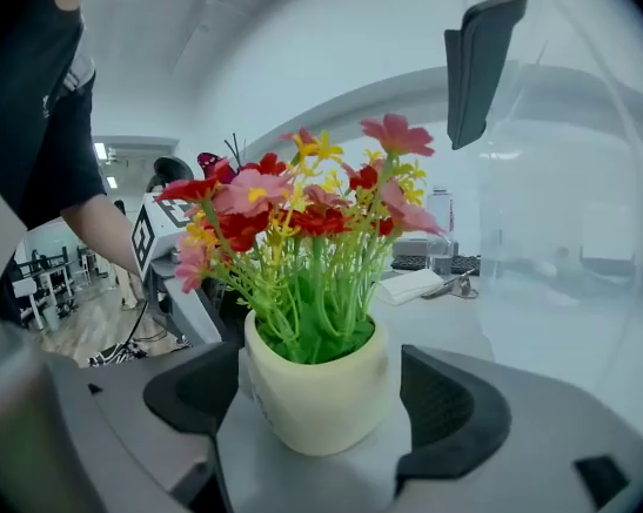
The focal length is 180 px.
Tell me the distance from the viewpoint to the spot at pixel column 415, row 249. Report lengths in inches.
24.3 inches
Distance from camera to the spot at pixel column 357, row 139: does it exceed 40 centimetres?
Yes
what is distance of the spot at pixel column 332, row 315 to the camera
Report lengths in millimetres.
83 millimetres
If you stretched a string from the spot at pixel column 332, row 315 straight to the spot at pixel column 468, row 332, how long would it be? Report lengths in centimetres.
24.1 centimetres
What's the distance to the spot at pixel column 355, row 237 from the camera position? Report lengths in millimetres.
77 millimetres
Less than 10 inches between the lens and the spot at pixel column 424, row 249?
No
